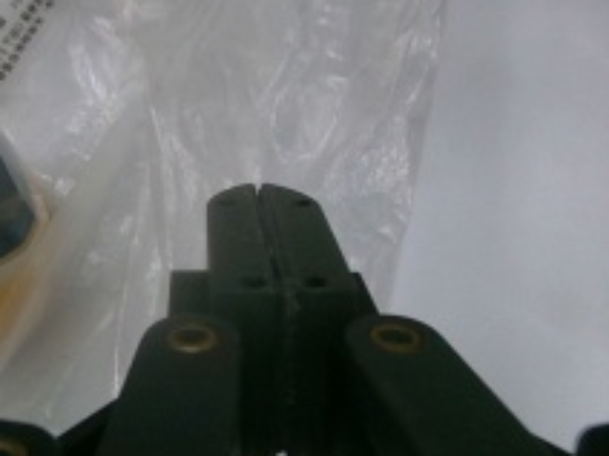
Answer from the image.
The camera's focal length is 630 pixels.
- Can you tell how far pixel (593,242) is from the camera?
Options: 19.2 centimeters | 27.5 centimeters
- 19.2 centimeters
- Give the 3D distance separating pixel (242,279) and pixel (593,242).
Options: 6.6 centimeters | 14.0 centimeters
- 14.0 centimeters
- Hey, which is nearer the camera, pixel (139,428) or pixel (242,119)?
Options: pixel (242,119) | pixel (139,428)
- pixel (139,428)
